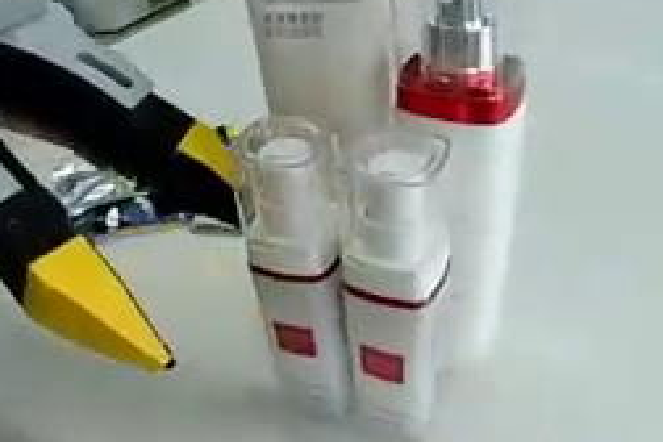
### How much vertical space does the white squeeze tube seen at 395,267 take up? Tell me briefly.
It's 11.9 centimetres tall.

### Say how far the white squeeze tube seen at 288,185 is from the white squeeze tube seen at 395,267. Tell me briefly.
Roughly 3.7 centimetres in a straight line.

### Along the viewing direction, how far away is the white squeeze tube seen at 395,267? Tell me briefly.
15.1 centimetres.

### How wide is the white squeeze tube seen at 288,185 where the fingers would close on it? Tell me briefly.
roughly 2.7 centimetres

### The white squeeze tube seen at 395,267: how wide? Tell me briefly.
Best guess: 2.9 centimetres.

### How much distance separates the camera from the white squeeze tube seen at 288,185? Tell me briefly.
The white squeeze tube seen at 288,185 sits about 15.1 centimetres away.

